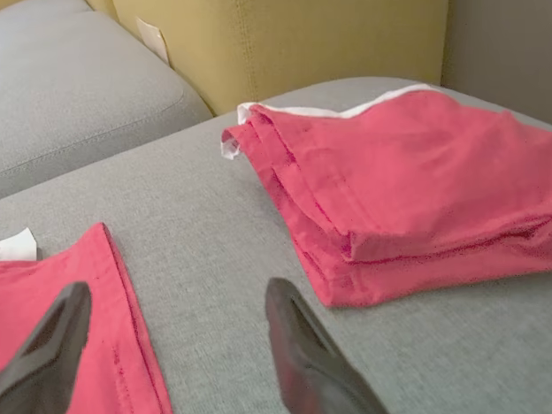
Seen from the camera, point (73, 38) lies at a depth of one hundred centimetres.
Seen from the camera, point (126, 177) lies at a depth of thirty-six centimetres.
Seen from the camera, point (201, 330) lies at a depth of twenty-one centimetres.
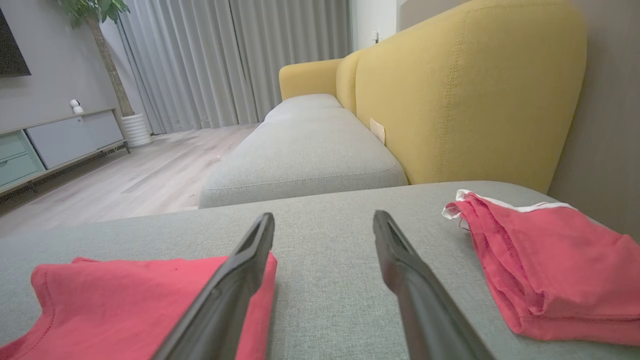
Seen from the camera, point (216, 75) lies at a depth of three hundred thirty-five centimetres.
Seen from the camera, point (268, 203) lies at a depth of forty-three centimetres.
Seen from the camera, point (342, 129) lies at a depth of ninety-three centimetres.
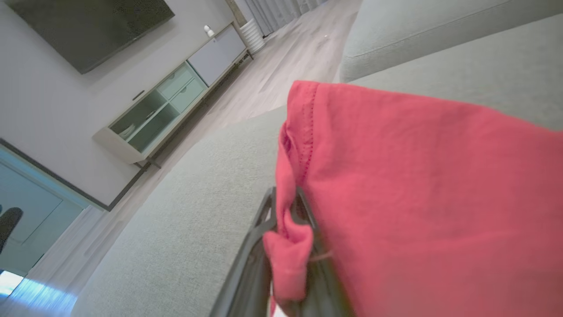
Seen from the camera, point (396, 46) lies at a depth of forty-one centimetres.
Seen from the camera, point (371, 15) lies at a depth of fifty centimetres.
Seen from the camera, point (99, 74) lies at a depth of one hundred eighty-four centimetres.
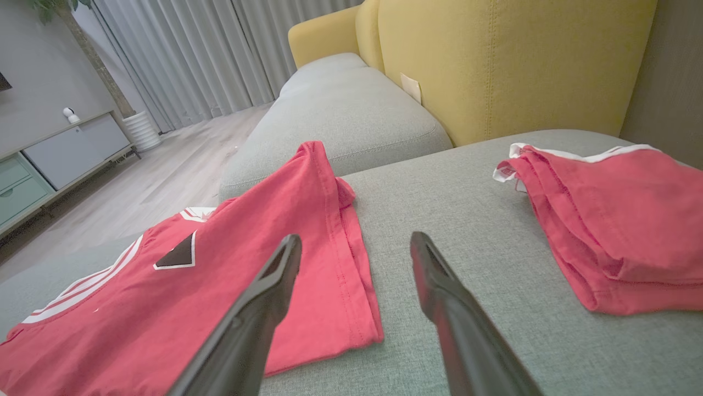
Seen from the camera, point (83, 158) lies at a depth of two hundred five centimetres.
Seen from the camera, point (154, 87) lies at a depth of three hundred twenty-eight centimetres.
Seen from the camera, point (190, 69) lies at a depth of three hundred nineteen centimetres.
